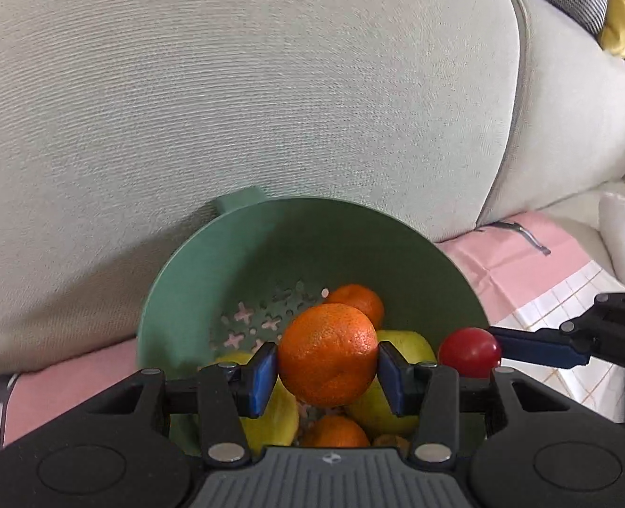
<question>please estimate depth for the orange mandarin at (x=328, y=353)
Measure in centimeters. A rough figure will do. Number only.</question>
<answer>12</answer>
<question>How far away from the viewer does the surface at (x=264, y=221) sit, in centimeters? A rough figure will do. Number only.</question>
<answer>22</answer>
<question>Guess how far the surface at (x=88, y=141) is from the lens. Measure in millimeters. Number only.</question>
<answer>157</answer>
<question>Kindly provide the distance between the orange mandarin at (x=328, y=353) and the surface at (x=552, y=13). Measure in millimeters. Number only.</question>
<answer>479</answer>
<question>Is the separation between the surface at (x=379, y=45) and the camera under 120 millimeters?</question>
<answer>no</answer>
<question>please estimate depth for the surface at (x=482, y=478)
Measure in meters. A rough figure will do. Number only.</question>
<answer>0.05</answer>
